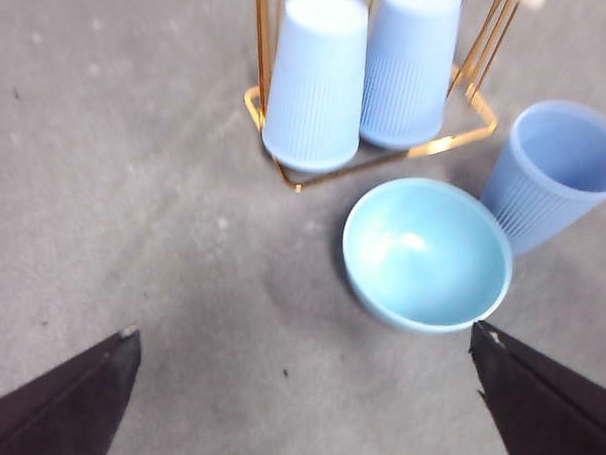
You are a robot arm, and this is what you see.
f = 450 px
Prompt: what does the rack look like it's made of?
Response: it looks like it's made of gold-coloured metal wire.

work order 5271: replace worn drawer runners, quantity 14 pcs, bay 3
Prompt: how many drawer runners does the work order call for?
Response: 14 pcs

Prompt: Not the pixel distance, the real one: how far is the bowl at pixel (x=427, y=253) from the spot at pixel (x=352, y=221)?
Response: My estimate is 8.3 centimeters.

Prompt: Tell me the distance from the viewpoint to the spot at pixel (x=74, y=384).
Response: Close to 9.3 centimeters.

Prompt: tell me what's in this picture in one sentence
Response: a robot's gripper is over a grey surface with a light blue bowl, a few blue ribbed cups and a gold wire rack.

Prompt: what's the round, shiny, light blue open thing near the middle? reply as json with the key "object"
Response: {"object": "bowl"}

